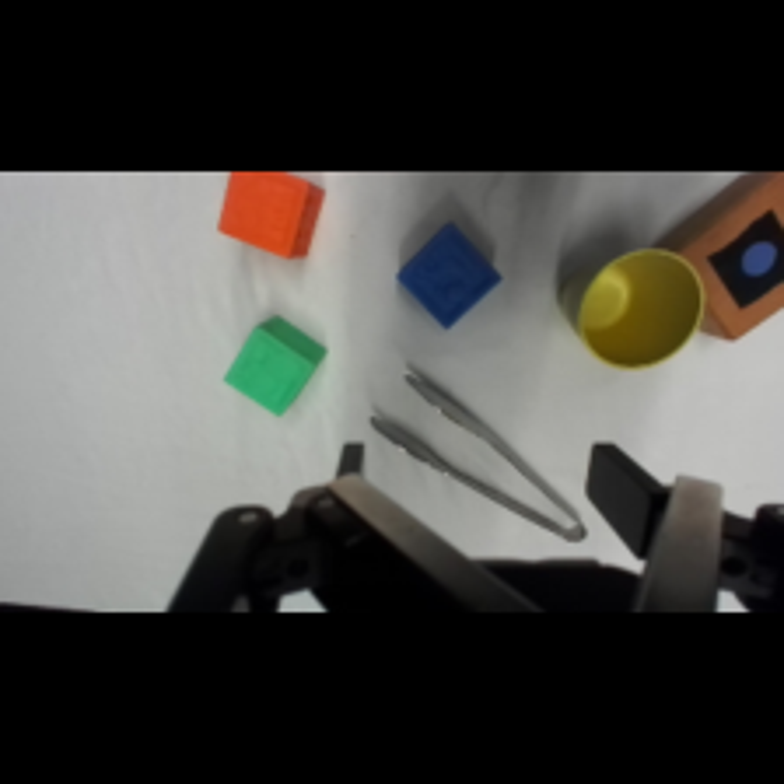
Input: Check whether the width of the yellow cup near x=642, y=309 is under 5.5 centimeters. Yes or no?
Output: No
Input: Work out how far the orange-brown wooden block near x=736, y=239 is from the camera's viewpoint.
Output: Looks like 29.8 centimeters.
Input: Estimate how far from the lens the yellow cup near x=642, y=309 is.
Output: Around 33.1 centimeters.
